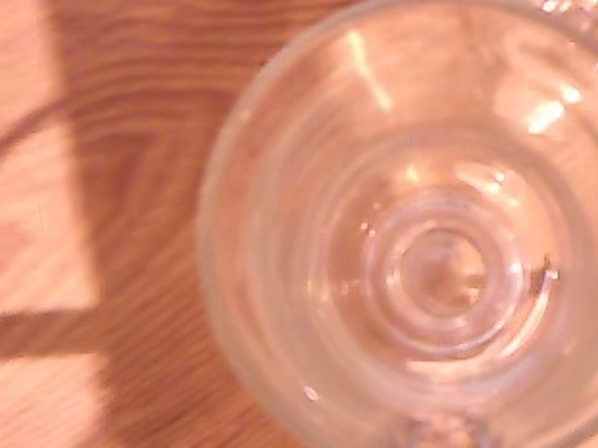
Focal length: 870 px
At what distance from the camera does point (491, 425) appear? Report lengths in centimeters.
~11.6 cm
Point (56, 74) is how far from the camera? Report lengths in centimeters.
~24.4 cm
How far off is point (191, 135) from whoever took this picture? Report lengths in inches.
~9.5 in
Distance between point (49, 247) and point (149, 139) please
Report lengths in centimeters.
~3.8 cm
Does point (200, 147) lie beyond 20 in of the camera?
no
